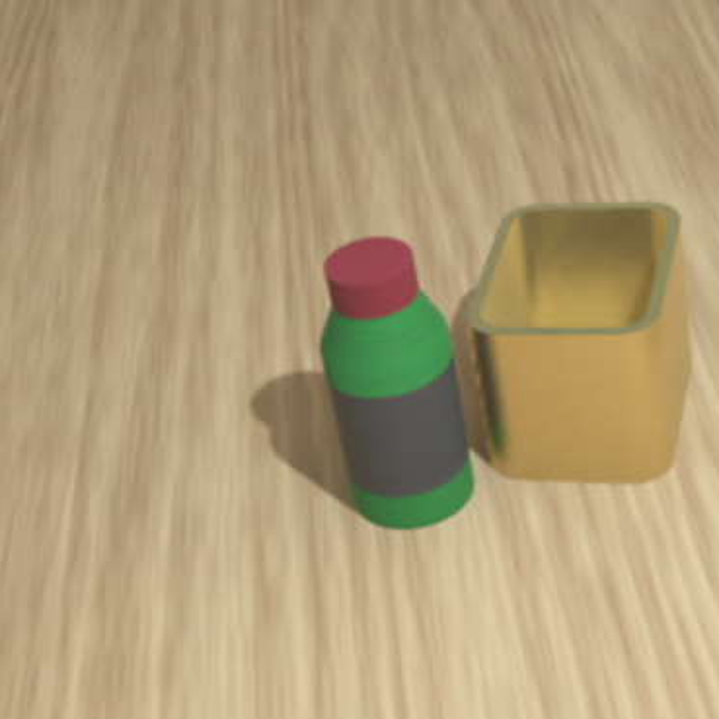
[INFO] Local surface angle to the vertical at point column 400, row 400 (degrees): 1°
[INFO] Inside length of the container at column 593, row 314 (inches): 3.0in
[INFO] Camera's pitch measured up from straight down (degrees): 56°
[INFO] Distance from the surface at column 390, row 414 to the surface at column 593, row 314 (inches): 4.9in
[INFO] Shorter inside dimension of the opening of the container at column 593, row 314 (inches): 2.2in
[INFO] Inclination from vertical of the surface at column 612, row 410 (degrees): 0°
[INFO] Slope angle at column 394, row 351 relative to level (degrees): 65°
